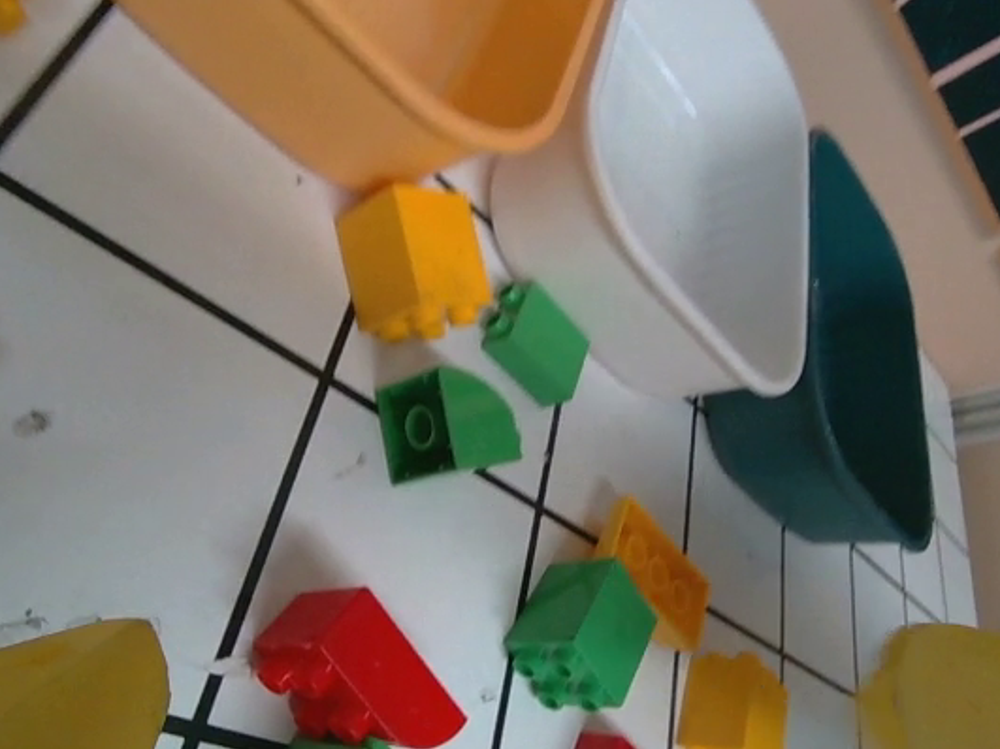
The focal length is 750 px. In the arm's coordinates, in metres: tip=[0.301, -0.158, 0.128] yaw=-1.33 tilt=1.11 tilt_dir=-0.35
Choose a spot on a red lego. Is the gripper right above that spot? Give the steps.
Red lego: at (332, 652)
Spot straight below the gripper: (133, 667)
Gap right in the picture ≈ 0.031 m
Gap up in the picture ≈ 0.004 m
Picture right, in the arm's axes = (cos(yaw), sin(yaw)) = (cos(-1.33), sin(-1.33)) = (0.238, -0.971)
Picture up, in the arm's axes = (-sin(yaw), cos(yaw)) = (0.971, 0.238)
Move = gap right × picture right + gap up × picture up = 0.031 × (0.238, -0.971) + 0.004 × (0.971, 0.238) = (0.011, -0.029) m
Target = tip + move = (0.301, -0.158) + (0.011, -0.029) = (0.312, -0.187) m
Distance to move = √(0.011² + (-0.029)²) = 0.031 m
Lined up (within 0.02 m)? 0.031 ≥ 0.02, so no
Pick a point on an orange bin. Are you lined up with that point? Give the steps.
Orange bin: at (304, 17)
Spot straight below the gripper: (133, 667)
Gap right in the picture ≈ -0.011 m (measured in the arm's xy plane; from this camera angle, the point appears right of the landing spot)
Gap up in the picture ≈ 0.147 m
Picture right, in the arm's axes = (cos(yaw), sin(yaw)) = (cos(-1.33), sin(-1.33)) = (0.238, -0.971)
Picture up, in the arm's axes = (-sin(yaw), cos(yaw)) = (0.971, 0.238)
Move = gap right × picture right + gap up × picture up = -0.011 × (0.238, -0.971) + 0.147 × (0.971, 0.238) = (0.140, 0.046) m
Target = tip + move = (0.301, -0.158) + (0.140, 0.046) = (0.441, -0.112) m
Distance to move = √(0.140² + 0.046²) = 0.147 m
Lined up (within 0.02 m)? 0.147 ≥ 0.02, so no
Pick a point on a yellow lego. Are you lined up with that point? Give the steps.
Yellow lego: at (407, 241)
Spot straight below the gripper: (133, 667)
Gap right in the picture ≈ 0.044 m
Gap up in the picture ≈ 0.119 m
Picture right, in the arm's axes = (cos(yaw), sin(yaw)) = (cos(-1.33), sin(-1.33)) = (0.238, -0.971)
Picture up, in the arm's axes = (-sin(yaw), cos(yaw)) = (0.971, 0.238)
Move = gap right × picture right + gap up × picture up = 0.044 × (0.238, -0.971) + 0.119 × (0.971, 0.238) = (0.126, -0.014) m
Target = tip + move = (0.301, -0.158) + (0.126, -0.014) = (0.427, -0.172) m
Distance to move = √(0.126² + (-0.014)²) = 0.127 m
Lined up (within 0.02 m)? 0.127 ≥ 0.02, so no
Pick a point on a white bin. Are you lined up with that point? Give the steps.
White bin: at (660, 215)
Spot straight below the gripper: (133, 667)
Gap right in the picture ≈ 0.233 m
Gap up in the picture ≈ 0.236 m
Picture right, in the arm's axes = (cos(yaw), sin(yaw)) = (cos(-1.33), sin(-1.33)) = (0.238, -0.971)
Picture up, in the arm's axes = (-sin(yaw), cos(yaw)) = (0.971, 0.238)
Move = gap right × picture right + gap up × picture up = 0.233 × (0.238, -0.971) + 0.236 × (0.971, 0.238) = (0.285, -0.170) m
Target = tip + move = (0.301, -0.158) + (0.285, -0.170) = (0.586, -0.328) m
Distance to move = √(0.285² + (-0.170)²) = 0.332 m
Lined up (within 0.02 m)? 0.332 ≥ 0.02, so no
